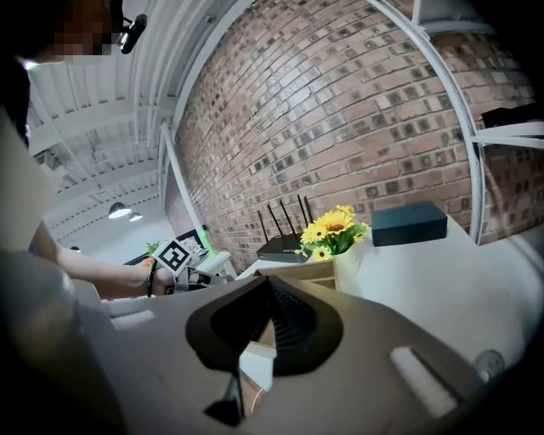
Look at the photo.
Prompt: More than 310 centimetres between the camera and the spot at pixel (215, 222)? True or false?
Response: False.

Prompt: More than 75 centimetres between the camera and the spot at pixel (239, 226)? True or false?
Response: True.

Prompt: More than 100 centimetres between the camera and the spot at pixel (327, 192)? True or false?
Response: False.

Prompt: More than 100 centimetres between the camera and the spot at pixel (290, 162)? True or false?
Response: False.

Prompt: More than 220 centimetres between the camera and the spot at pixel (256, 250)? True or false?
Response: False.

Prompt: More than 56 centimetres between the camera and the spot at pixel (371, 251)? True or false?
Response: False.

